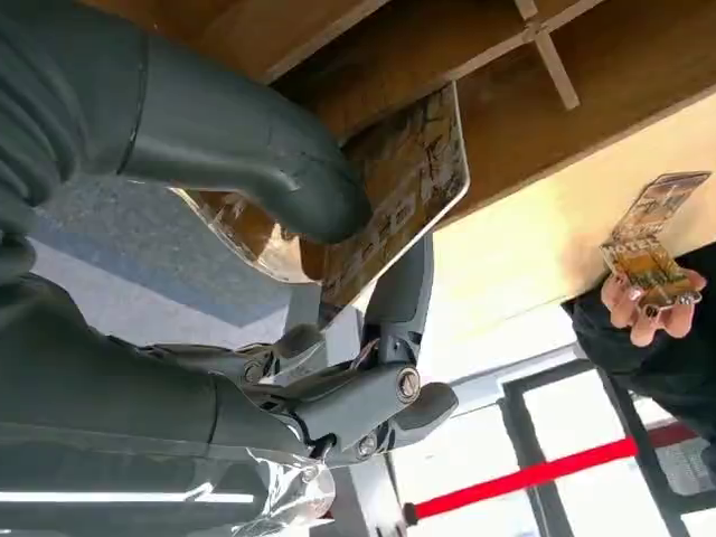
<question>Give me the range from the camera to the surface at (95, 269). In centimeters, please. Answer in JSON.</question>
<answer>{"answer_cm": 160.7}</answer>
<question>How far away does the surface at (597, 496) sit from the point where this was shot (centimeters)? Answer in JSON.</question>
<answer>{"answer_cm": 299.4}</answer>
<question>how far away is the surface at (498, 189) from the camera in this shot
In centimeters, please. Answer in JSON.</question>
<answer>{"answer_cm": 15.6}</answer>
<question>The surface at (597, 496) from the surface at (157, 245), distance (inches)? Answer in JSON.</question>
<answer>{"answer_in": 118.3}</answer>
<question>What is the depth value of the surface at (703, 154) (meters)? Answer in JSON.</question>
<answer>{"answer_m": 0.371}</answer>
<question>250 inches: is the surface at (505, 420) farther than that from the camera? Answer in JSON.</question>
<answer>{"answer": false}</answer>
